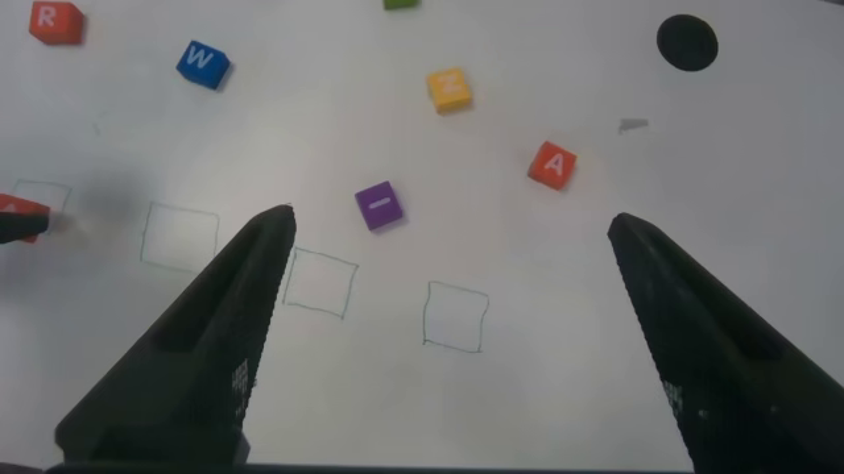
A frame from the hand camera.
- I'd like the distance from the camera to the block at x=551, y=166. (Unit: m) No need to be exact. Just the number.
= 0.35
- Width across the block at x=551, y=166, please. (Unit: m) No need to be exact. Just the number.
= 0.03
